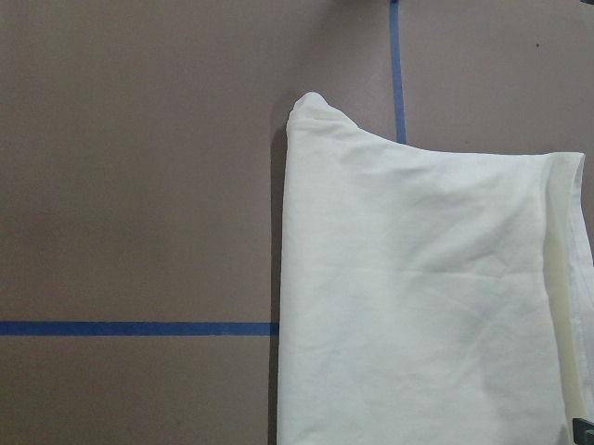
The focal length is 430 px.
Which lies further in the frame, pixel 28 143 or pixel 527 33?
pixel 527 33

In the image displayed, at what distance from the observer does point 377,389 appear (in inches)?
13.64

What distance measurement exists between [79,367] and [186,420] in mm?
85

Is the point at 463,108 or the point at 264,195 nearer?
the point at 264,195

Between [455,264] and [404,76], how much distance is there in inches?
7.79

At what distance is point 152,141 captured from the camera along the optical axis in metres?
0.361

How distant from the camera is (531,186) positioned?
44.7 cm

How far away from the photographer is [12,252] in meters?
0.315

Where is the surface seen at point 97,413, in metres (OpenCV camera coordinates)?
(-0.140, 0.133, 0.303)

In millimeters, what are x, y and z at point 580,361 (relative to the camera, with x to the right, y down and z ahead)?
(267, 129, 406)

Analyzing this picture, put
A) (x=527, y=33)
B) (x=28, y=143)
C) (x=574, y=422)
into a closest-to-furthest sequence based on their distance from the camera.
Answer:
(x=28, y=143) → (x=574, y=422) → (x=527, y=33)

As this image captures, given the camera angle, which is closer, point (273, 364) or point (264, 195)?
point (273, 364)

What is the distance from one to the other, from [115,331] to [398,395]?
22.7 centimetres

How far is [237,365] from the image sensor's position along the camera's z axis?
1.093 feet

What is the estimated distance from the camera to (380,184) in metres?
0.404

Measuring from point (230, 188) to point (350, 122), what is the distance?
129mm

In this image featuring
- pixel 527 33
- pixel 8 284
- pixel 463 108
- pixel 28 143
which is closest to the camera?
pixel 8 284

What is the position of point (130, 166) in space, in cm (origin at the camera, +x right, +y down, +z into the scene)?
(-13.6, -4.8, 35.2)

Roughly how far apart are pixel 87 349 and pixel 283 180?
204 mm

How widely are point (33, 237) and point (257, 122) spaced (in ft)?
0.663

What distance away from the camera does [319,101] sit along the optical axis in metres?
0.397

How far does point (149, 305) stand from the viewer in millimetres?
329

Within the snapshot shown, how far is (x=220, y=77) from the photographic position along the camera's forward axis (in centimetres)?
39.1
